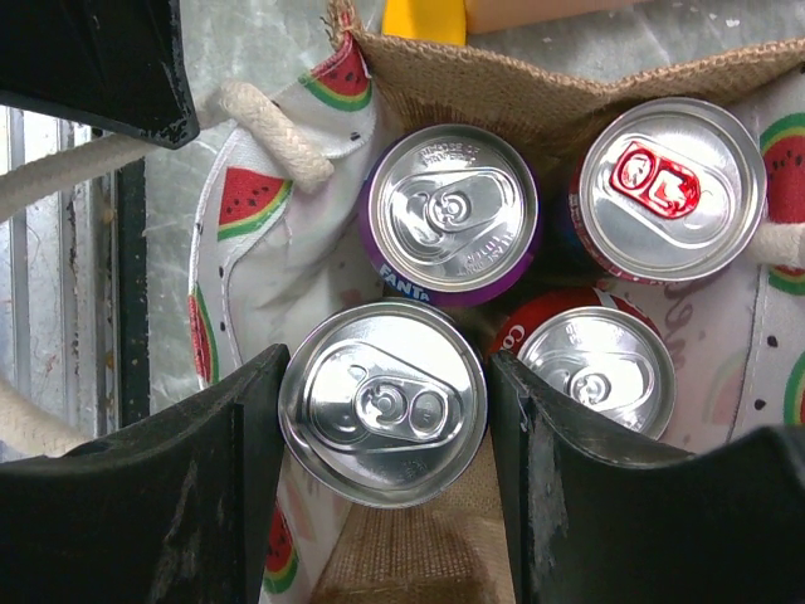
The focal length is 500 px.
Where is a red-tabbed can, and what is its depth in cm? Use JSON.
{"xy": [667, 198], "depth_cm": 13.6}
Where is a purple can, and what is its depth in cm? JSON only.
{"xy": [448, 204], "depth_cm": 15.8}
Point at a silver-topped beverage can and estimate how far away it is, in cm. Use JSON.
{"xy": [384, 389], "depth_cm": 12.8}
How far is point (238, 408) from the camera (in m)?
0.100
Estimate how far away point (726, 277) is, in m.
0.161
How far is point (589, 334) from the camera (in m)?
0.158
